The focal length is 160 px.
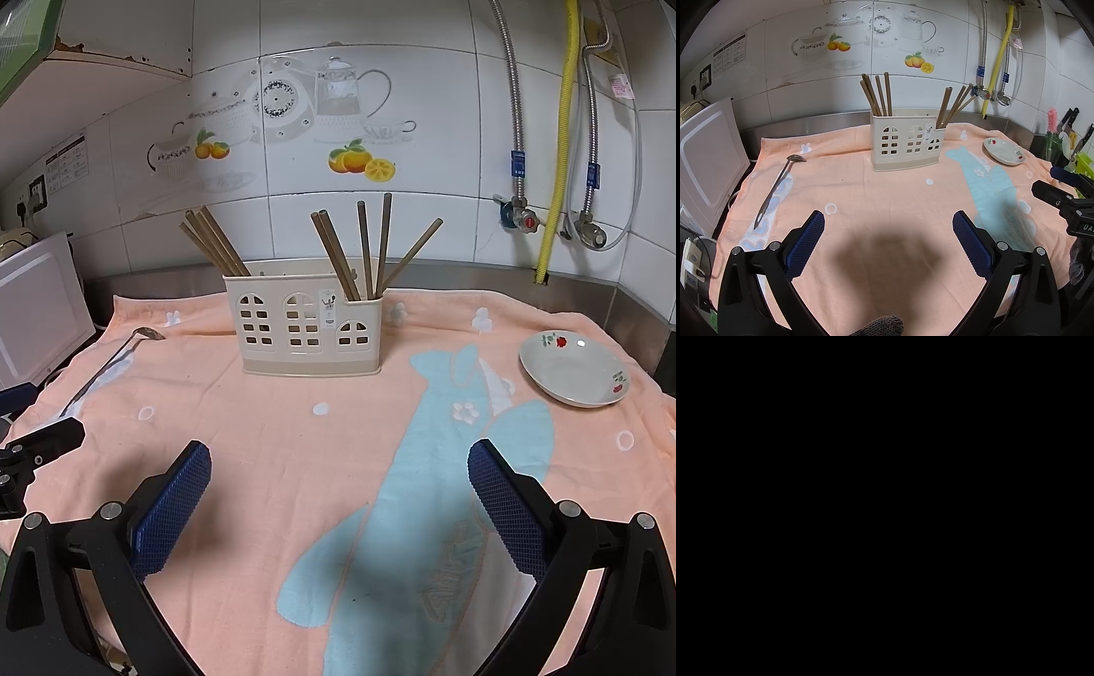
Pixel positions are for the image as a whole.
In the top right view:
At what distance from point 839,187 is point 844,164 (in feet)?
0.30

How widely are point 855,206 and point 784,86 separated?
1.324 ft

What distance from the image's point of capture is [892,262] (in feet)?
0.71

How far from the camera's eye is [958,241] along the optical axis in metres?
0.24

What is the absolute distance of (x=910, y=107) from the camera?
19.47 inches

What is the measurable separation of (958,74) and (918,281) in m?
0.59

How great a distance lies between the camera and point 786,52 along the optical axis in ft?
0.96

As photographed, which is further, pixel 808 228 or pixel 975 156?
pixel 975 156

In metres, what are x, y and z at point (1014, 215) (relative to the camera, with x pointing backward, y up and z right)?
(-0.278, -0.116, 0.301)

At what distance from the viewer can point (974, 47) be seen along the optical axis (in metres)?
0.39

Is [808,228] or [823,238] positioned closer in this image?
[808,228]

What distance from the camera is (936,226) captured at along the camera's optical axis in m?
0.27

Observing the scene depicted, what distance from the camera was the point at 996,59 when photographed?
1.362 feet

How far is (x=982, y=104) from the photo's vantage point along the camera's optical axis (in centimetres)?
53.7

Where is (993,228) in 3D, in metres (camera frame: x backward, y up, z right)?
(-0.260, -0.126, 0.216)

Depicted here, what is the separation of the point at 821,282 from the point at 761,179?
0.30 m

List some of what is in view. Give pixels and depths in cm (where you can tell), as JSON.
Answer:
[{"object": "small white dish", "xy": [1005, 155], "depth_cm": 49.4}, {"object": "cream utensil holder", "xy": [905, 140], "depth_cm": 36.8}, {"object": "green rack", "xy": [1084, 164]}, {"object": "metal spoon", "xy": [769, 196], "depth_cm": 28.6}, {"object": "white microwave", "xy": [703, 160]}]

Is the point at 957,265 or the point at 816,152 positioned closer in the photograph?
the point at 957,265
